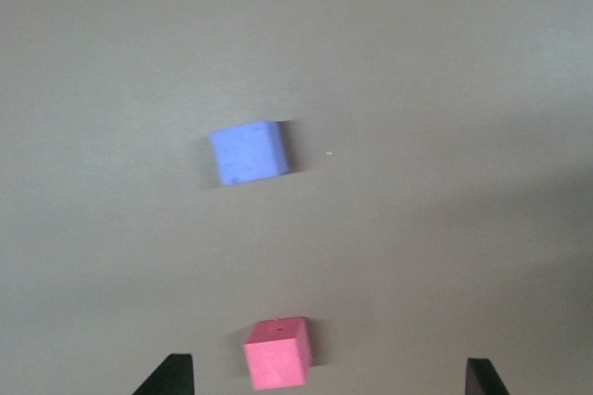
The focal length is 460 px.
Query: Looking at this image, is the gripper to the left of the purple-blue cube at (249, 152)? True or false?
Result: false
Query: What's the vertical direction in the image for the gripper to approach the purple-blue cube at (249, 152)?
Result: up
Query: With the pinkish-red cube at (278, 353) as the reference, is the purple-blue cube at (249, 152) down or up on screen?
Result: up
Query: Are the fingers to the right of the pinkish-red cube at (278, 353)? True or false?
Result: true
